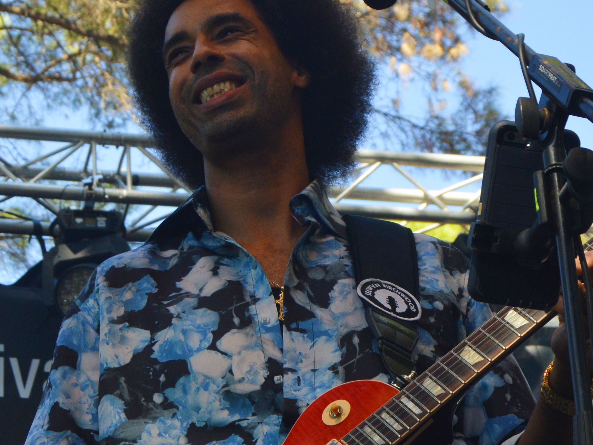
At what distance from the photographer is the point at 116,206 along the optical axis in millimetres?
5785

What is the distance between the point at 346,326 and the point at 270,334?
13 centimetres

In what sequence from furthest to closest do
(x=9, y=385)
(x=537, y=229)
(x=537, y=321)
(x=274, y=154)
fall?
(x=9, y=385)
(x=274, y=154)
(x=537, y=321)
(x=537, y=229)

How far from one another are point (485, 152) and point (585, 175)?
0.13 metres

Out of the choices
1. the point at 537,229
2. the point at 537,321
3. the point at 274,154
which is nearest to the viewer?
the point at 537,229

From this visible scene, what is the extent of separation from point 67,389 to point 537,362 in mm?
4211

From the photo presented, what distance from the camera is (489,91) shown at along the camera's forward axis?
781 centimetres

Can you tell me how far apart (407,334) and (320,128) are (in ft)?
2.97

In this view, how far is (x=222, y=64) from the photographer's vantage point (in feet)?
8.21

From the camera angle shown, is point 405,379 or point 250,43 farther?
point 250,43

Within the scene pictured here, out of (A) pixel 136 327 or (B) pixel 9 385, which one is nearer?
(A) pixel 136 327

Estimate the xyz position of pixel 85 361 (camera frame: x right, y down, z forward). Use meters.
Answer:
(-0.35, 0.23, 2.26)

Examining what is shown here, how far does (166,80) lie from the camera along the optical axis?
3276 mm

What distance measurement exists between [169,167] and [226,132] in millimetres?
704

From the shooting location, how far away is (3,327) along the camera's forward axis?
5.42 m

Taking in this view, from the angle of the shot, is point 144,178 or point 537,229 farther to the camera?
point 144,178

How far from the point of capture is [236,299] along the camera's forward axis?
2.26 meters

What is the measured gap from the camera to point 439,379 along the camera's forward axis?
2104 mm

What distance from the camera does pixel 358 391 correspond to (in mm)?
2122

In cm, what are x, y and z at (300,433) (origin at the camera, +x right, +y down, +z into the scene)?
(1, 32, 208)

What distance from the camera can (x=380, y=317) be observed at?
223 centimetres

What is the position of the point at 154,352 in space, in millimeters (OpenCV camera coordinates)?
(-229, 209, 2179)

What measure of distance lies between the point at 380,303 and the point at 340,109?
2.99 ft
